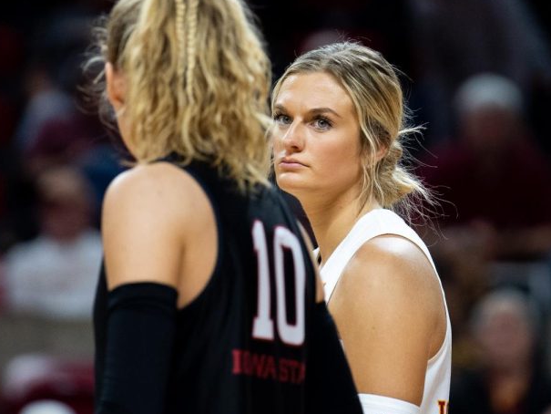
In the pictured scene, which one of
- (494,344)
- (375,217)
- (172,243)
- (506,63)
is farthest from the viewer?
(506,63)

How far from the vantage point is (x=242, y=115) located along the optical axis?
4564 mm

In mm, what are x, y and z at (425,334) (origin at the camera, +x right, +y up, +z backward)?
(227, -192, -5185)

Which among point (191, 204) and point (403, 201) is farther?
point (403, 201)

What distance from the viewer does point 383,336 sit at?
5.14 meters

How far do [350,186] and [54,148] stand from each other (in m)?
12.4

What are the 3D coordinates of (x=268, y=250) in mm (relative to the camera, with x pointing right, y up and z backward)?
(-10, -57, -4547)

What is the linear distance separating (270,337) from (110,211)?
291 millimetres

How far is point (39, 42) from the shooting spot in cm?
2018

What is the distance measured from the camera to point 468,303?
14.2 m

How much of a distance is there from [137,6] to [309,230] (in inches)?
61.9

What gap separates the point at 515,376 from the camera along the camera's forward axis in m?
12.8

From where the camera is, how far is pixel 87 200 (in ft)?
51.3

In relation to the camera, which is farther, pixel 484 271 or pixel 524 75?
pixel 524 75

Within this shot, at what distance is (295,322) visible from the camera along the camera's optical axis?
15.0ft

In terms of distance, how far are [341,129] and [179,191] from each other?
0.81 meters

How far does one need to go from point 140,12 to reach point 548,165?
14.3m

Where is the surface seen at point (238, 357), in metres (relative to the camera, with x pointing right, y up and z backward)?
(-0.05, -0.19, -4.41)

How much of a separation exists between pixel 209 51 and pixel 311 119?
72cm

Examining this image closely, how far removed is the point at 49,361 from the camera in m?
14.5

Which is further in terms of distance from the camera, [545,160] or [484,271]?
[545,160]

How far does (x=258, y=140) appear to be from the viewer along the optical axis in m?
4.61

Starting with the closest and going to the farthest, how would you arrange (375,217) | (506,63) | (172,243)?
(172,243)
(375,217)
(506,63)
